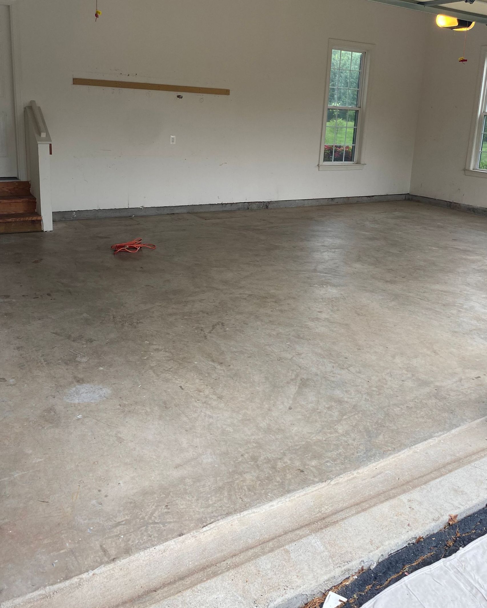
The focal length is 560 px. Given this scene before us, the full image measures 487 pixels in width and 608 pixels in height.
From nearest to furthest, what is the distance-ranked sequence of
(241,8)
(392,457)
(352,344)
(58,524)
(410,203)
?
(58,524) < (392,457) < (352,344) < (241,8) < (410,203)

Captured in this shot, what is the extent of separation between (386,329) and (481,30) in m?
7.01

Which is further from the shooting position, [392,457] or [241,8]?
[241,8]

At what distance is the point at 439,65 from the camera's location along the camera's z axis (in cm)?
945

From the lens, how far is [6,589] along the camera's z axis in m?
1.64

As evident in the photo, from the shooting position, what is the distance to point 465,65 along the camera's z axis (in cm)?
900

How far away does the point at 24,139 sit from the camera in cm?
675

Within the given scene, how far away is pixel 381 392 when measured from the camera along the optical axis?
2.96 m

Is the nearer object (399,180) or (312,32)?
(312,32)

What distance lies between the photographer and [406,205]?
9836 millimetres

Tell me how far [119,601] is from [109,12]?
6854 millimetres

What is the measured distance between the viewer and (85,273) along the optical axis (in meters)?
4.88

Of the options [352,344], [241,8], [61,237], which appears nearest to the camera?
[352,344]

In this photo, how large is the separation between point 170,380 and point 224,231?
408 cm

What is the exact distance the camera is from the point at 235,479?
2.19 m

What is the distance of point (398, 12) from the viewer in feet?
30.1

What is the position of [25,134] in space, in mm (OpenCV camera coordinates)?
(-2634, -2048, 6711)

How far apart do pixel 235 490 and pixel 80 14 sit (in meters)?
6.36

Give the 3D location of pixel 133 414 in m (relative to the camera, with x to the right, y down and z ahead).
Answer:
(-0.53, 0.53, 2.66)

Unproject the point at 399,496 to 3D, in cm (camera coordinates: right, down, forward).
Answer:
(60, 74, 212)

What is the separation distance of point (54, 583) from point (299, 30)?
826 centimetres

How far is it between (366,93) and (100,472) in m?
8.63

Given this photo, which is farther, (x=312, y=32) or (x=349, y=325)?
(x=312, y=32)
